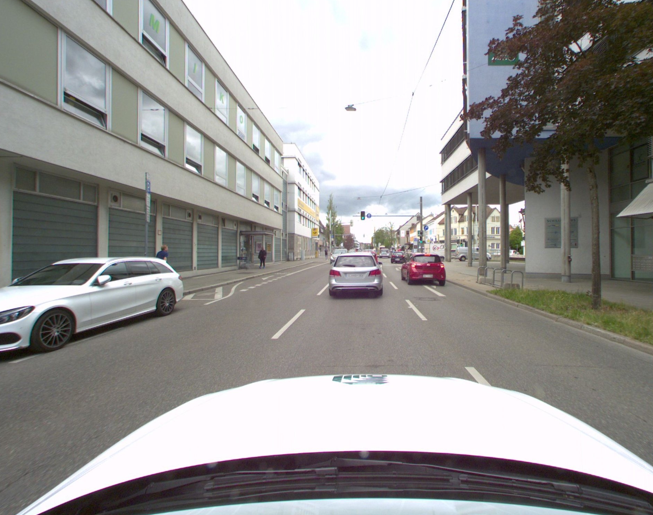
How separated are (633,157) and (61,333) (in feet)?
73.6

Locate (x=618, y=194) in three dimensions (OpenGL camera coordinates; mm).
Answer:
(15921, 3401, -16839)

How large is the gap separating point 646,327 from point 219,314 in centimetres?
893

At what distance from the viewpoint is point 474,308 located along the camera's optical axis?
29.1 feet

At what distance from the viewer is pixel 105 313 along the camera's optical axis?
679cm

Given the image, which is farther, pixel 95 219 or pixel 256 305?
pixel 95 219

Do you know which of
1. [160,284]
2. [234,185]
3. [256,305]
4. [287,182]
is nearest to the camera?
[160,284]

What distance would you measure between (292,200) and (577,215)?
32004 millimetres

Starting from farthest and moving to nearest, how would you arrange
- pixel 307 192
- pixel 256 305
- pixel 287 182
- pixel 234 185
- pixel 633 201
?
pixel 307 192 → pixel 287 182 → pixel 234 185 → pixel 633 201 → pixel 256 305

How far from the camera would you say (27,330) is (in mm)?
5441

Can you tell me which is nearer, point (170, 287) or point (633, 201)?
point (170, 287)

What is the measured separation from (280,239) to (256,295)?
2807cm

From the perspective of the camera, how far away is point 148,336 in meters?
6.61

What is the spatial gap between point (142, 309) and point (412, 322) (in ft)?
19.5

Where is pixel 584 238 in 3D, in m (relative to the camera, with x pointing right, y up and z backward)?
(14.29, 1.03, -17.34)

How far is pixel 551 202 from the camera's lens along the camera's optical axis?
59.3 ft

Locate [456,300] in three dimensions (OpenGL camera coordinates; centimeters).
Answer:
(414, -133, -1032)

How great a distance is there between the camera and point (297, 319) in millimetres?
7699

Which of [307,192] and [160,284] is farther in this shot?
[307,192]

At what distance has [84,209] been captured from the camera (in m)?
12.2

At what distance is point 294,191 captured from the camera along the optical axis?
43266mm

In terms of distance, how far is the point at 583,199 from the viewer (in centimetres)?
1729

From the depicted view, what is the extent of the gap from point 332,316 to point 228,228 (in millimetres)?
18357
